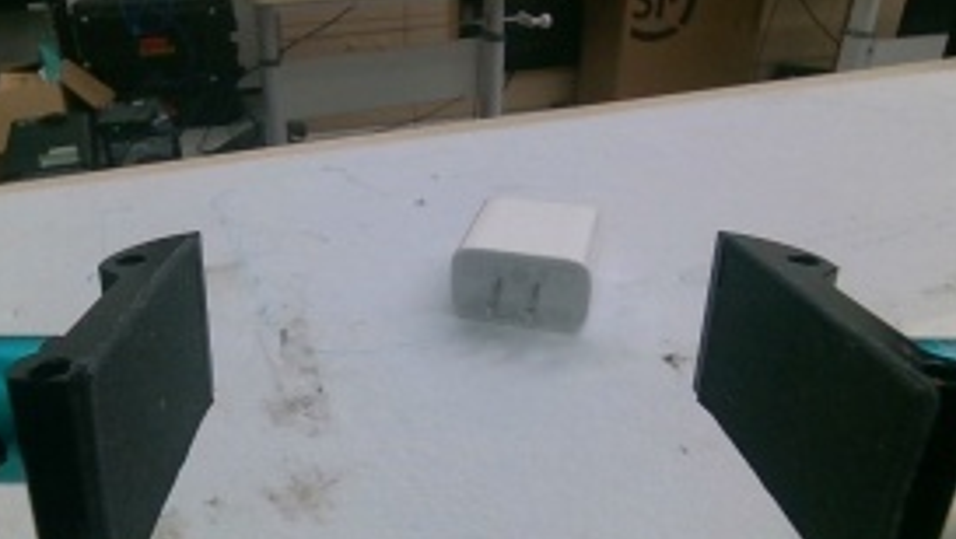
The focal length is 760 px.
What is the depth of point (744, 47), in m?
2.663
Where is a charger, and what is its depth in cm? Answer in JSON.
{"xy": [520, 264], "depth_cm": 25.4}
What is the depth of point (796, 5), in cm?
259.2
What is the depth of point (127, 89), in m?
2.602
